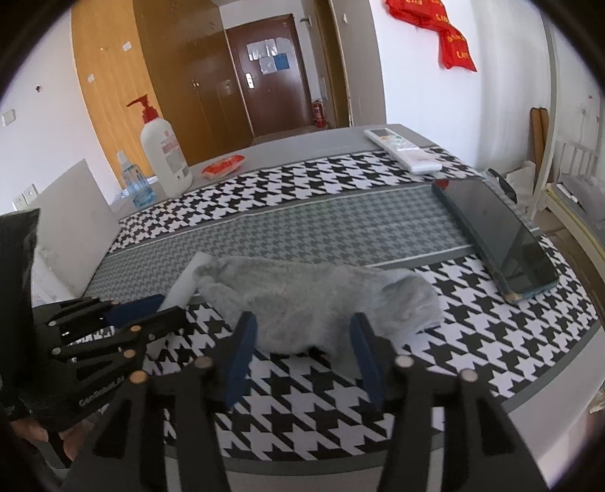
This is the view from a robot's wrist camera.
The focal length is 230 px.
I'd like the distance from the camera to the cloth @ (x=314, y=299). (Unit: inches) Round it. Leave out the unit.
6
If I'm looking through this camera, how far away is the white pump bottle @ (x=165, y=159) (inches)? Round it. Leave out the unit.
12
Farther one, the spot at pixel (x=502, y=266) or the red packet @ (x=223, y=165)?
red packet @ (x=223, y=165)
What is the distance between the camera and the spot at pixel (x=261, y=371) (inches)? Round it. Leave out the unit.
5
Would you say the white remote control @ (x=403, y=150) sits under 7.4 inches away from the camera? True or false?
false
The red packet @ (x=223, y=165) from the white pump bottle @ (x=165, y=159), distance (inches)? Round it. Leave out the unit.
4
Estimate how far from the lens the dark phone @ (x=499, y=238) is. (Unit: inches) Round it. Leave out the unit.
6
